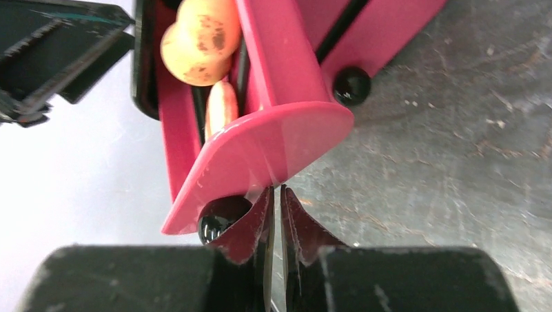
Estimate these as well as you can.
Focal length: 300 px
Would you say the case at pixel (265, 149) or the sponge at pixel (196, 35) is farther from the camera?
The sponge
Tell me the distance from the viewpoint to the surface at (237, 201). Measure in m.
0.155m
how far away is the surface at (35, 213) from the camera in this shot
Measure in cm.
54.6cm
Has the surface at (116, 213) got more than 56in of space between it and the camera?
No
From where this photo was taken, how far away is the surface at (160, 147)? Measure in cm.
60.7cm
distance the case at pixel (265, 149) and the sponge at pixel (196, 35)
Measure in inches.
3.1in
